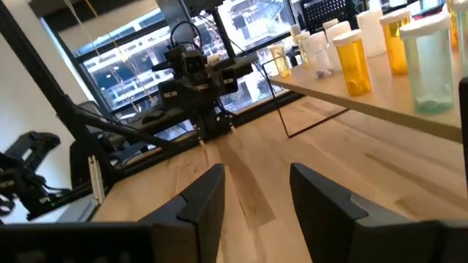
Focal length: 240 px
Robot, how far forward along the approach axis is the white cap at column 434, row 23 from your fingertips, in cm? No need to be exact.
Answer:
7 cm
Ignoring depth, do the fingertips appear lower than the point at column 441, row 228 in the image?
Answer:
no
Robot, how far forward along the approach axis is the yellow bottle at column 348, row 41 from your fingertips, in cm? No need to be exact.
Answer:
14 cm
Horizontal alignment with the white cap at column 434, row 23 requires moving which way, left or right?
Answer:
right
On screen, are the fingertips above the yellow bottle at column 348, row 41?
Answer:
no
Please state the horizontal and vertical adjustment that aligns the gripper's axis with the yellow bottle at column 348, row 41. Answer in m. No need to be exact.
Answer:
0.09 m to the right, 0.06 m up
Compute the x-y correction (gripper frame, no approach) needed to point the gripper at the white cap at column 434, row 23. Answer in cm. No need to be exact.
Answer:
11 cm to the right, 7 cm up
